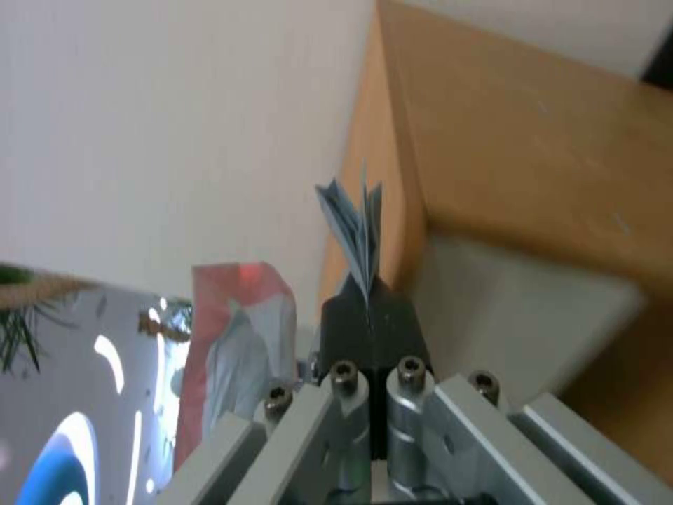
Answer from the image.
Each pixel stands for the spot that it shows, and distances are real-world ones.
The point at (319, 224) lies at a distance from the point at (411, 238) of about 42.7 cm.
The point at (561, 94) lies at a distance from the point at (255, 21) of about 35.8 cm.
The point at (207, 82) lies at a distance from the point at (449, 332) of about 42.2 cm.
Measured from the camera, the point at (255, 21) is 43.0 cm away.
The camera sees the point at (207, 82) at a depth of 47.1 cm.
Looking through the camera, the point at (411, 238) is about 17.4 cm away.
